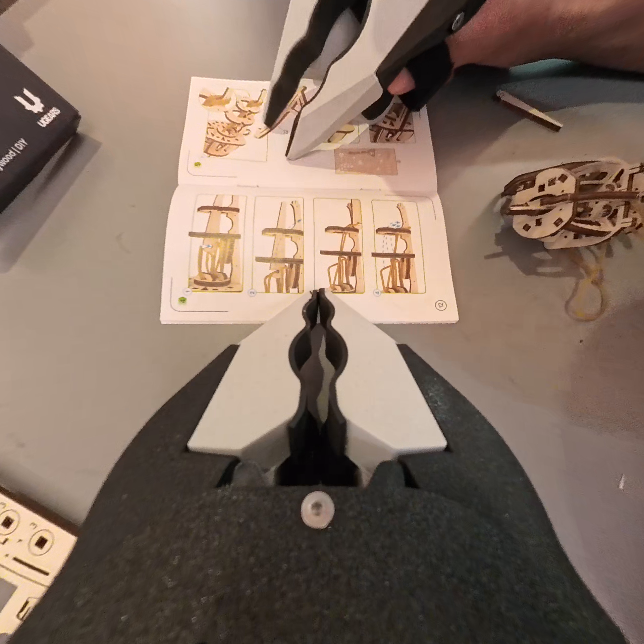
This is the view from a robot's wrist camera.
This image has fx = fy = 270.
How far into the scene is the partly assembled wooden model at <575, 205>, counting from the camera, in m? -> 0.132 metres, roughly.
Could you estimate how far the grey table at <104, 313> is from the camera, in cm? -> About 14.4 centimetres from the camera.
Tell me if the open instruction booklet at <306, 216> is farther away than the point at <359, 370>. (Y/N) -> Y
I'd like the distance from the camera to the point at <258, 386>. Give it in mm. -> About 80 millimetres.
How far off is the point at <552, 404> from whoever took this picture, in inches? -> That's 5.8 inches.
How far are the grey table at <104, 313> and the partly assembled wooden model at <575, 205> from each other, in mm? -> I'd say 246 millimetres.
